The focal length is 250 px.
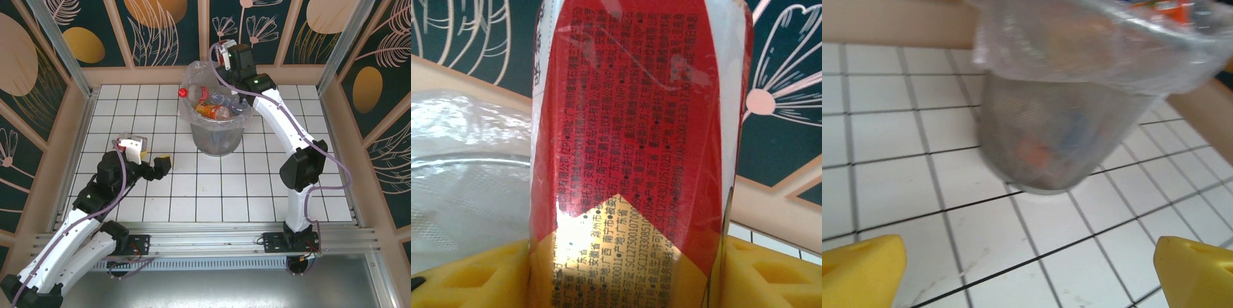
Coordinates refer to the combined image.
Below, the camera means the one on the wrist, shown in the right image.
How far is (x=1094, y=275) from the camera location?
0.344 metres

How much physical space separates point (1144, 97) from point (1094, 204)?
0.223 metres

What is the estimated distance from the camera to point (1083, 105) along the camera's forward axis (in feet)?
0.845

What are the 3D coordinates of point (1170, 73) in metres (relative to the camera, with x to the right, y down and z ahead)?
(0.120, -0.069, 0.210)

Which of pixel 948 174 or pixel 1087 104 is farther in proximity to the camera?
pixel 948 174

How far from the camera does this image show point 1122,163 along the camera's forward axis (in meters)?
0.513

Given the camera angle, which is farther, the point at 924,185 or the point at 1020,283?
the point at 924,185

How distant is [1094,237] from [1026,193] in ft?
0.402

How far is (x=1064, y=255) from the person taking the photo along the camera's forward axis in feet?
1.145

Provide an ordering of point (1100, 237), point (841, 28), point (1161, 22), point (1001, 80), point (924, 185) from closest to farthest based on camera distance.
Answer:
point (1161, 22) < point (1001, 80) < point (924, 185) < point (1100, 237) < point (841, 28)

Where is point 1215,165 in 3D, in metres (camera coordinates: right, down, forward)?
(0.460, 0.025, 0.611)

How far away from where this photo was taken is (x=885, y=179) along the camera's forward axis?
341 mm

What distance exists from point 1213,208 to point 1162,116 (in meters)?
0.279

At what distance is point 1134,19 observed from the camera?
0.586 feet

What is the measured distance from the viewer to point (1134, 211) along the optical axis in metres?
0.438

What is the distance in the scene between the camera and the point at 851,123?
381 mm

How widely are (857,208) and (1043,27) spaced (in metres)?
0.296
